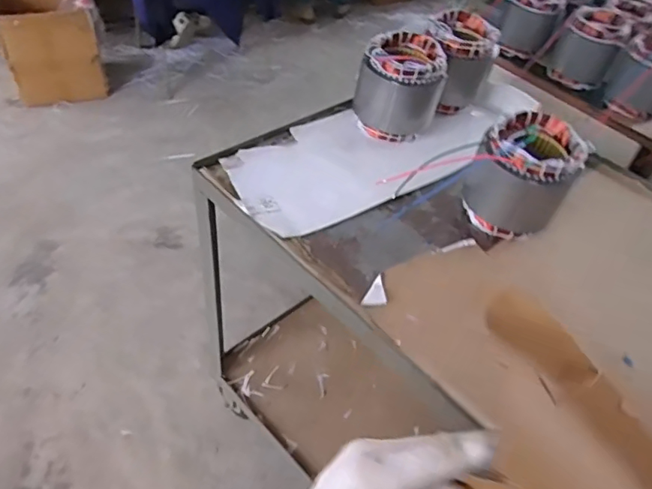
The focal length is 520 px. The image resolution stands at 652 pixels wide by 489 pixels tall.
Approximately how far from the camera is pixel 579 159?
2.562ft

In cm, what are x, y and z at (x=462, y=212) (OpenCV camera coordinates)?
(23.8, -5.5, 91.1)

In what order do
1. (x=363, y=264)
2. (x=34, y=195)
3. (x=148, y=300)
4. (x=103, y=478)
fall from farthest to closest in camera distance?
(x=34, y=195), (x=148, y=300), (x=103, y=478), (x=363, y=264)

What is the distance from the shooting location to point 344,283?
30.03 inches

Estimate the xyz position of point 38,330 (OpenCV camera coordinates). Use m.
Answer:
(-0.904, 0.270, 1.647)

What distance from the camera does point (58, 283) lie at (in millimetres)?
1777

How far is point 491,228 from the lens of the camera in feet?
2.88

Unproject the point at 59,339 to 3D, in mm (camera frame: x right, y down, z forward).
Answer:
(-835, 297, 1642)

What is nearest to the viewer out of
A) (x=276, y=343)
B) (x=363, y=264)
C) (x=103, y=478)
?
(x=363, y=264)

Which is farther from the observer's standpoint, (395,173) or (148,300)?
(148,300)

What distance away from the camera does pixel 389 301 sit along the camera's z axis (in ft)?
2.47

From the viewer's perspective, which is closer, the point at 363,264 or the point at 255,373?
the point at 363,264

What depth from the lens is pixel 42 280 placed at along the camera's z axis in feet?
5.84

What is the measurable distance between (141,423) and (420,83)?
47.81 inches

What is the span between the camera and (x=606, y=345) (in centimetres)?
76.1

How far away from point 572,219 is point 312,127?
50.2 centimetres

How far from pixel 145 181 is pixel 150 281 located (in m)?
0.63

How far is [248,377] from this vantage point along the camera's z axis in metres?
1.37

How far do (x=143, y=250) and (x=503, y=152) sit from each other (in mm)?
1478

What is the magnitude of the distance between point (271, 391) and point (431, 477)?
114.6 centimetres

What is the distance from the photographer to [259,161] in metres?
0.94

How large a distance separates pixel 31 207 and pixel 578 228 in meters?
1.98

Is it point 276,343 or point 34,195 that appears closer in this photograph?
point 276,343
